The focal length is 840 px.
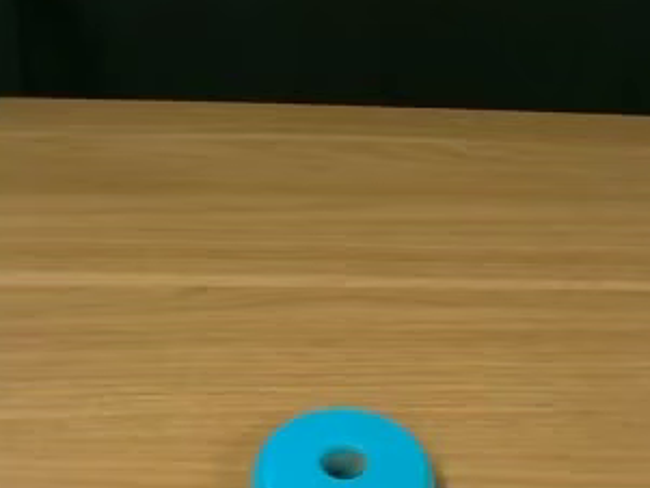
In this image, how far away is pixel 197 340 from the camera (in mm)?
373

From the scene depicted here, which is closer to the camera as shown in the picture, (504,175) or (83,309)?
(83,309)

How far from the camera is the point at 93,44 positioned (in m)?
0.69

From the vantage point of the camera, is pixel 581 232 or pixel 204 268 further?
pixel 581 232

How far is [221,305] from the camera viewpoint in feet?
1.30

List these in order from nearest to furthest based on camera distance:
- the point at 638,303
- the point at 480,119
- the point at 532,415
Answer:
the point at 532,415 < the point at 638,303 < the point at 480,119

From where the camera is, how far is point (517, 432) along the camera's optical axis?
328mm

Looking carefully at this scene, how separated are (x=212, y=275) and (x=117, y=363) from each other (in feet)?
0.26

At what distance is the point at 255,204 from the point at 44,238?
0.12m

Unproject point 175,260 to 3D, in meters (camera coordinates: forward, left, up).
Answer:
(0.430, 0.075, -0.009)

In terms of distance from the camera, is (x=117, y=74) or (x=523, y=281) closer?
(x=523, y=281)

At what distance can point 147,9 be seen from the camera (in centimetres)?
67.2

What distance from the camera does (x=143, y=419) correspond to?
1.068ft

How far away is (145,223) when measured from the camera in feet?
1.52

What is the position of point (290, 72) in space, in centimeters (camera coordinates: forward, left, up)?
(69.1, 2.7, 13.5)

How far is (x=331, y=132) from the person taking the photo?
577mm

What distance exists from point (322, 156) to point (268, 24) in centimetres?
17.7

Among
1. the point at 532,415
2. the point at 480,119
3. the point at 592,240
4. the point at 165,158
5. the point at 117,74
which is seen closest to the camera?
the point at 532,415

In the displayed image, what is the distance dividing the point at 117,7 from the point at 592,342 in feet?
1.51

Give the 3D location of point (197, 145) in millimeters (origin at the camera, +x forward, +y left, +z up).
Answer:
(550, 81, 61)

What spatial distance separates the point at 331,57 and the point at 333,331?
355 millimetres

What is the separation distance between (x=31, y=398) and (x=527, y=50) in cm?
48.8

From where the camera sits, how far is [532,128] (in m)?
0.60
